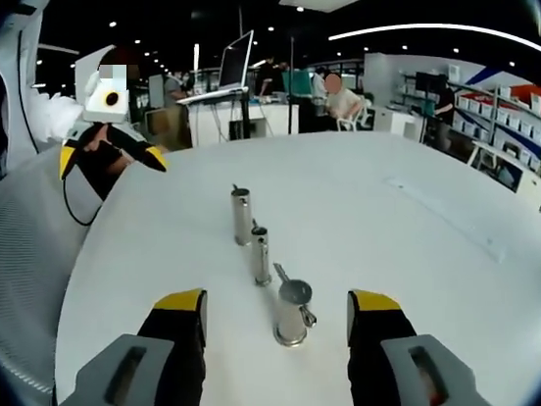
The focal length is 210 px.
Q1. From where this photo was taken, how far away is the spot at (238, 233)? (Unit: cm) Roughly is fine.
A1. That's 24 cm.

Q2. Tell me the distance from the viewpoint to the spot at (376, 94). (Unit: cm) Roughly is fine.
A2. The depth is 442 cm.

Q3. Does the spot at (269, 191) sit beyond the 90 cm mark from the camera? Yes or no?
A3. No.

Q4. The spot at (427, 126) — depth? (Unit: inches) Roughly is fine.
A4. It's 119 in away.

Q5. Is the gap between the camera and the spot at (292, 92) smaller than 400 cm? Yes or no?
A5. Yes.

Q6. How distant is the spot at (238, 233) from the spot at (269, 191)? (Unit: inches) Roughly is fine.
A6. That's roughly 5 in.

